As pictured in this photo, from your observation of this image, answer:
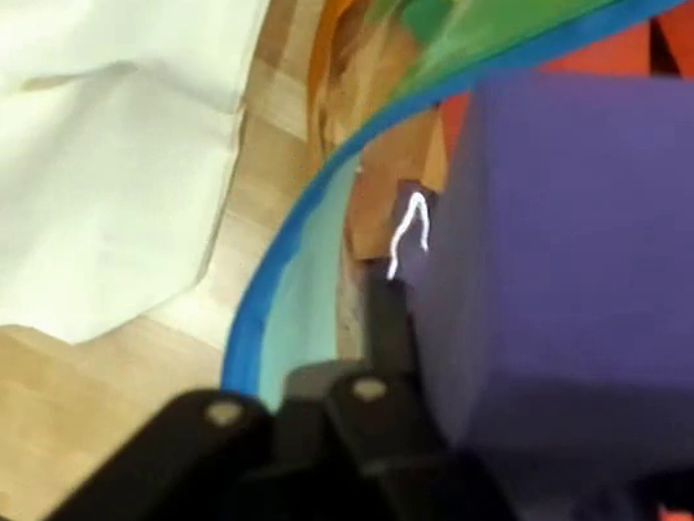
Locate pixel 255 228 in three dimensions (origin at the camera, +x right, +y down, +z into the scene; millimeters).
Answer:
(-48, -17, 502)

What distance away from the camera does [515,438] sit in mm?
107

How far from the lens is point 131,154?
0.464 m

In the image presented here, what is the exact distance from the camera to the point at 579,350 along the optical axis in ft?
0.319

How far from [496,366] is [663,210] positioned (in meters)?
0.027

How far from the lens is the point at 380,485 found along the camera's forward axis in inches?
3.86

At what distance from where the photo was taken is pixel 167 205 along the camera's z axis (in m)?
0.478

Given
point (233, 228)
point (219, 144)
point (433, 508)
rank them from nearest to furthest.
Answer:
point (433, 508) → point (219, 144) → point (233, 228)

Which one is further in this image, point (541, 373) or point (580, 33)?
point (580, 33)

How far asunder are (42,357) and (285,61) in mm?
224

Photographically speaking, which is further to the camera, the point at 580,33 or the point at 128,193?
the point at 128,193

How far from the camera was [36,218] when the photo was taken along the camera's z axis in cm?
47.5

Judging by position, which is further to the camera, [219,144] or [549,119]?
[219,144]

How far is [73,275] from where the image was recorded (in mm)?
500

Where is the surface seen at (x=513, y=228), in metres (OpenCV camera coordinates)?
(0.018, -0.003, 0.103)

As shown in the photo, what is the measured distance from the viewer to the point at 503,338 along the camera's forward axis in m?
0.098

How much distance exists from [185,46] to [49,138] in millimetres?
94

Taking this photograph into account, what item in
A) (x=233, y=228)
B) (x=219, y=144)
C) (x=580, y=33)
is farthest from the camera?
(x=233, y=228)

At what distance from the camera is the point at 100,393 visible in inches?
21.73

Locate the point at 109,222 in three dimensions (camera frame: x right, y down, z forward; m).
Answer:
(-0.122, -0.020, 0.486)

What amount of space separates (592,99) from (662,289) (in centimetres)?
2.5

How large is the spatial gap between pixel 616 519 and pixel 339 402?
0.126 ft

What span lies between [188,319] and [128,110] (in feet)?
0.434
